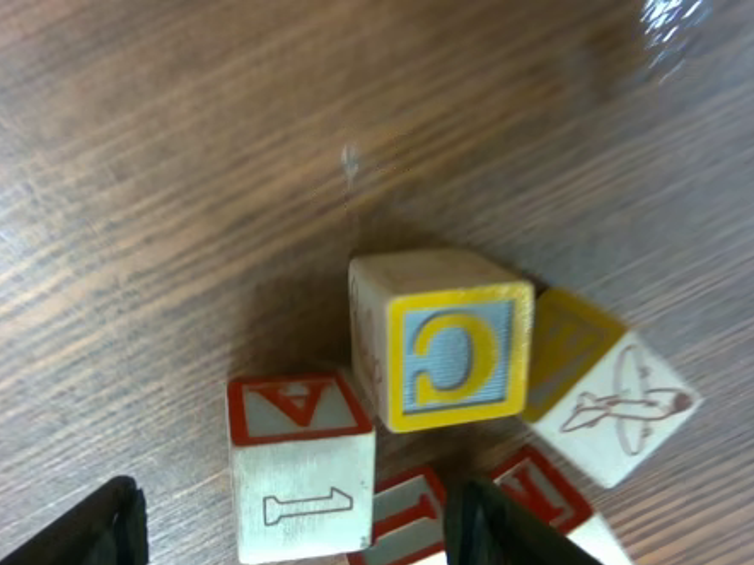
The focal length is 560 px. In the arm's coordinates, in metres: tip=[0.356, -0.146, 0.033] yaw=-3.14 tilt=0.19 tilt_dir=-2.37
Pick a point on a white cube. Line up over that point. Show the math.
White cube: pixel (301, 434)
Spot straight below the gripper: (291, 456)
Error right in the picture ≈ 0.002 m
Error up in the picture ≈ 0.003 m
Picture right, in the arm's axes = (cos(yaw), sin(yaw)) = (cos(-3.14), sin(-3.14)) = (-1.000, -0.002)
Picture up, in the arm's axes = (-sin(yaw), cos(yaw)) = (0.002, -1.000)
Move = error right × picture right + error up × picture up = 0.002 × (-1.000, -0.002) + 0.003 × (0.002, -1.000) = (-0.002, -0.003) m
New position = tip + move = (0.356, -0.146) + (-0.002, -0.003) = (0.354, -0.149) m
Distance to move = √((-0.002)² + (-0.003)²) = 0.004 m
Already lined up (within 0.02 m)? 0.004 < 0.02, so yes
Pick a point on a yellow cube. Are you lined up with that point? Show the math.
Yellow cube: pixel (442, 306)
Spot straight below the gripper: (291, 456)
Error right in the picture ≈ 0.028 m
Error up in the picture ≈ 0.030 m
Picture right, in the arm's axes = (cos(yaw), sin(yaw)) = (cos(-3.14), sin(-3.14)) = (-1.000, -0.002)
Picture up, in the arm's axes = (-sin(yaw), cos(yaw)) = (0.002, -1.000)
Move = error right × picture right + error up × picture up = 0.028 × (-1.000, -0.002) + 0.030 × (0.002, -1.000) = (-0.028, -0.030) m
New position = tip + move = (0.356, -0.146) + (-0.028, -0.030) = (0.328, -0.176) m
Distance to move = √((-0.028)² + (-0.030)²) = 0.041 m
Lined up (within 0.02 m)? 0.041 ≥ 0.02, so no
